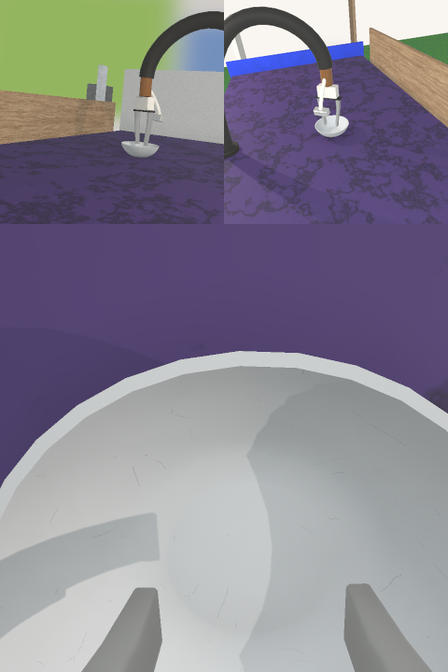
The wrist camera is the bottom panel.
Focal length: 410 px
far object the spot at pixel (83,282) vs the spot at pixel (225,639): spot at pixel (225,639)
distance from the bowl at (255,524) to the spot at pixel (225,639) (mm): 45
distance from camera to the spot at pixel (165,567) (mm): 139
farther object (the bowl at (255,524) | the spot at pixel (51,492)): bowl at (255,524)
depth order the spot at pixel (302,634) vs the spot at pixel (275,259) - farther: spot at pixel (302,634)
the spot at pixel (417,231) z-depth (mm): 114
